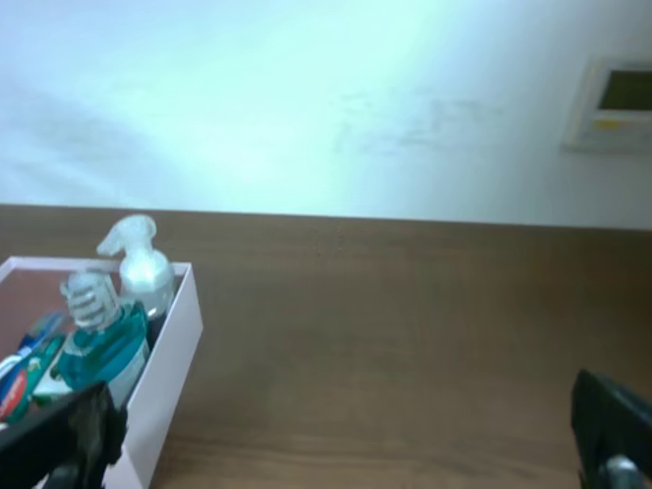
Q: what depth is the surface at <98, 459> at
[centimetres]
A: Its depth is about 8.3 centimetres.
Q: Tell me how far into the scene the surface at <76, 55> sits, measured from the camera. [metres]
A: Depth: 0.599 metres.
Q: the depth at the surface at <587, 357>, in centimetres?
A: 48.4 centimetres, roughly.
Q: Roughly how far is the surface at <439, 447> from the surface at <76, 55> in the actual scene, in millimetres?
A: Approximately 660 millimetres.
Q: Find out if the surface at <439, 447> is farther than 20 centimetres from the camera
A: yes
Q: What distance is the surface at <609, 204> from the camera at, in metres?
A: Around 0.698 metres.
